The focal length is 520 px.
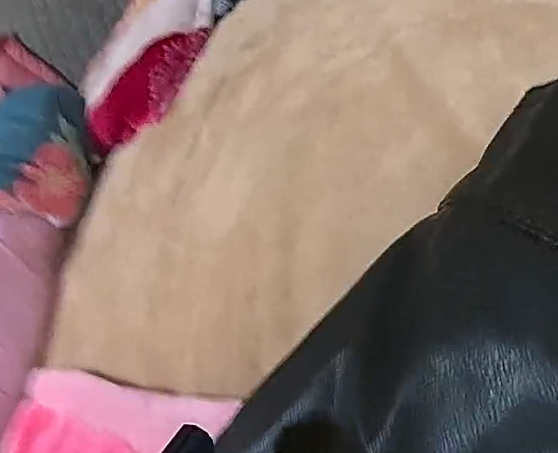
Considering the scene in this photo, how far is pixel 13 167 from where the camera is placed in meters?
0.746

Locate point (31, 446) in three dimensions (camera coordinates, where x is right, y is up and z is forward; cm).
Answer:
(-24.4, -18.7, 41.6)

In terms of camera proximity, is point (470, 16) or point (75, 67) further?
point (75, 67)

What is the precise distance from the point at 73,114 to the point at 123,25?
16.4cm

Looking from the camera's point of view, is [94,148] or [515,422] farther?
[94,148]

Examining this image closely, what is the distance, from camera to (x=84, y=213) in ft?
2.650

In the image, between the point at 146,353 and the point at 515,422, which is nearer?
the point at 515,422

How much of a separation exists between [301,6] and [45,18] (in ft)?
3.173

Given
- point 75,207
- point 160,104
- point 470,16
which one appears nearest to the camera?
point 470,16

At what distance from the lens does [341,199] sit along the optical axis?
0.180m

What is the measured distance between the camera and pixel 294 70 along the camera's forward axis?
0.289 m

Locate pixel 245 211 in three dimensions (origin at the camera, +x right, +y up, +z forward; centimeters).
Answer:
(-1.6, 0.7, 24.6)

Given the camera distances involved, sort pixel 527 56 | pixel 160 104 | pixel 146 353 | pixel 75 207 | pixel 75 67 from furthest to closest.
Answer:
pixel 75 67, pixel 75 207, pixel 160 104, pixel 146 353, pixel 527 56

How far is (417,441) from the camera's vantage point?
0.297ft

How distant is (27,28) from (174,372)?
3.885 ft

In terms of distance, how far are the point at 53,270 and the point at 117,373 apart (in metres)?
0.538

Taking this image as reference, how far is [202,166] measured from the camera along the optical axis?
33.8 centimetres

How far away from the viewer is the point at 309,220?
7.47 inches

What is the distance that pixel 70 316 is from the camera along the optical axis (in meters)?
0.561

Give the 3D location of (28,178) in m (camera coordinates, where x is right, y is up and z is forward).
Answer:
(-0.401, 0.083, 0.753)

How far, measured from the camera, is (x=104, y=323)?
398 millimetres

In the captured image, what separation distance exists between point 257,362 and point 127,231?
310 mm

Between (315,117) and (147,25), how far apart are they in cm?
53.5
